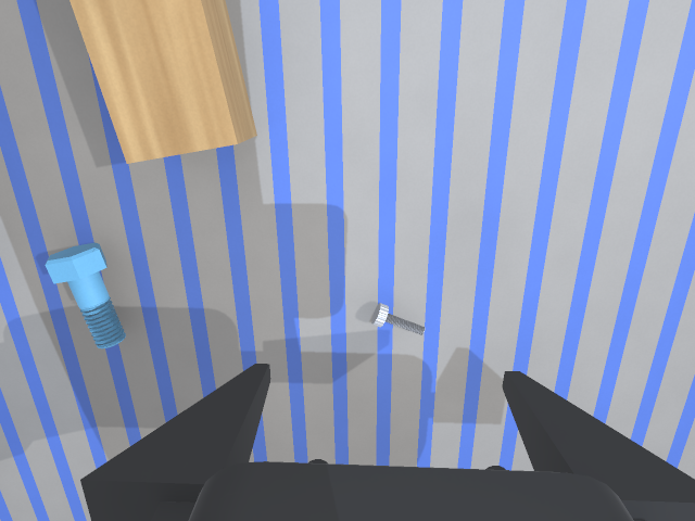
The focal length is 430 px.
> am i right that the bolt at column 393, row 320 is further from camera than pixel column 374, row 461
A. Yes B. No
B
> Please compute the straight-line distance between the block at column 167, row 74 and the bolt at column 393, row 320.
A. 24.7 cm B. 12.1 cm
B
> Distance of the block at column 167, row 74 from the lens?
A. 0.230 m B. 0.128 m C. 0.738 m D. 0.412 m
B
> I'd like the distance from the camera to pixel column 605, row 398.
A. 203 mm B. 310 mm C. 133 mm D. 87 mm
A
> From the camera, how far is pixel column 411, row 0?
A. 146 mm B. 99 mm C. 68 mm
A
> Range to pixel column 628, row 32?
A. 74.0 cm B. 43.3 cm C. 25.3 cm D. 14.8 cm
D
